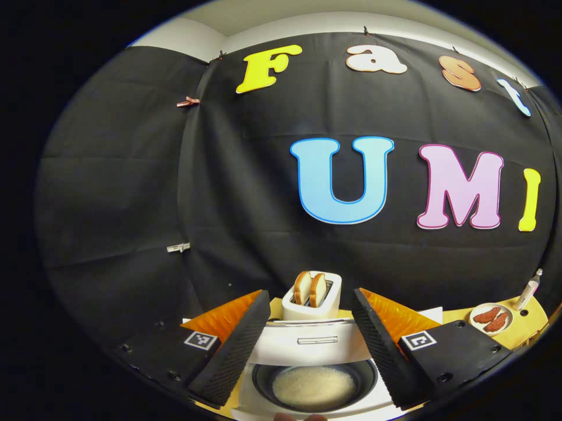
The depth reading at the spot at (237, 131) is 0.628 m.
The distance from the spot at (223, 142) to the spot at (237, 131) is 0.073 m.
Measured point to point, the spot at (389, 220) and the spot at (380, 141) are 0.264 m apart.
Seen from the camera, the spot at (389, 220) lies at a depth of 0.470 m.
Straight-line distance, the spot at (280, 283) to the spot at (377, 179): 0.521 m.
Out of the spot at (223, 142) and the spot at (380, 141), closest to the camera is the spot at (380, 141).
